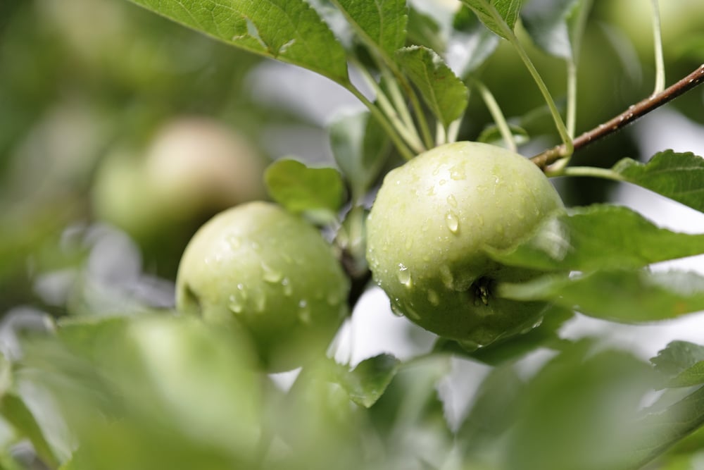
the green apple near (455, 239) distance from lens: 35.6 cm.
the blurred green leaf near (514, 342) distance from viewpoint: 43.1 cm.
closer one (the spot at (146, 377), the spot at (457, 164)): The spot at (146, 377).
foreground pick, the spot at (215, 28) vs the spot at (220, 363): The spot at (220, 363).
